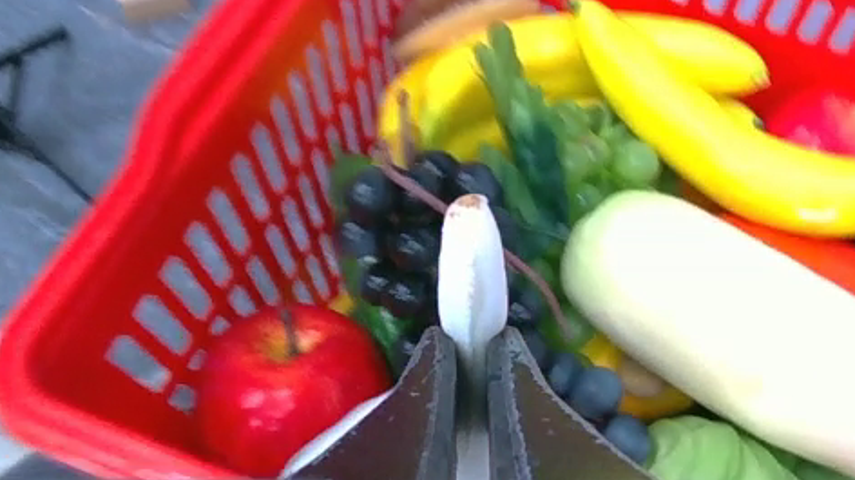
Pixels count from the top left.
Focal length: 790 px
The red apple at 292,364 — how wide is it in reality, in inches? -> 2.8 in
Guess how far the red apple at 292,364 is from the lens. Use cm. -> 29.1 cm
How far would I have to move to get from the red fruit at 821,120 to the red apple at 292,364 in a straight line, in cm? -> 26.0 cm
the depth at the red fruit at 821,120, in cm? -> 36.1 cm
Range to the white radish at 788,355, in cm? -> 26.2 cm
